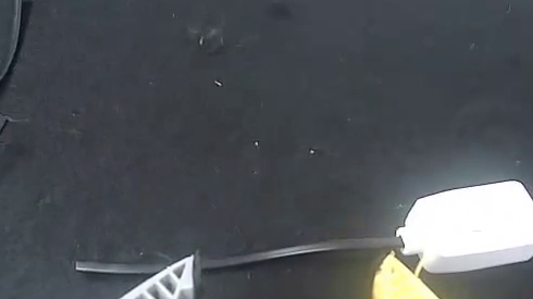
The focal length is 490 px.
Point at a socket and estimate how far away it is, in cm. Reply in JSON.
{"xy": [478, 226], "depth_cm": 19.6}
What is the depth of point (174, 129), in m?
0.25
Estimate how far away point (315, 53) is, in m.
0.28
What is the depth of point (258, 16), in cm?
29.8
